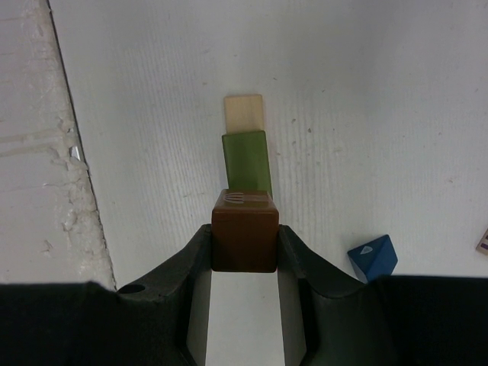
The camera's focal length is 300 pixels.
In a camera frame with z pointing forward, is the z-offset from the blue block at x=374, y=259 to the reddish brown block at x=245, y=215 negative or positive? negative
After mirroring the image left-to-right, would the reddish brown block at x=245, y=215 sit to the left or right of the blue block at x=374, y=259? right
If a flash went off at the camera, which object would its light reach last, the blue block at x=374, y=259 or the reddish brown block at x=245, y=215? the blue block
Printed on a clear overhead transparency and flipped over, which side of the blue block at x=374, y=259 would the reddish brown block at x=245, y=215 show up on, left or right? right
